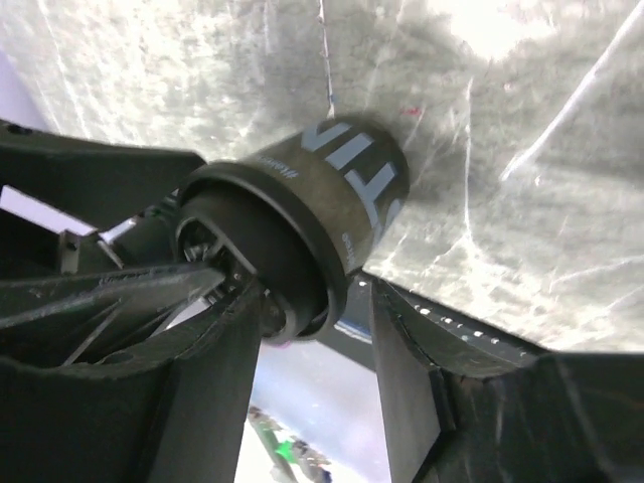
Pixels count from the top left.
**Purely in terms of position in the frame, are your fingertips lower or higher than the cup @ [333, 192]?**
In the frame, the fingertips appear lower than the cup @ [333, 192].

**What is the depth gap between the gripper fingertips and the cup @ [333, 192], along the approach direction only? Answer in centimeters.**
Roughly 3.8 cm ahead of the tips.

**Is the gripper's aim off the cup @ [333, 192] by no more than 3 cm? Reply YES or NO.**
YES.

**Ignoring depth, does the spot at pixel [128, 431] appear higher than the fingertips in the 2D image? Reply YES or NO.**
NO.

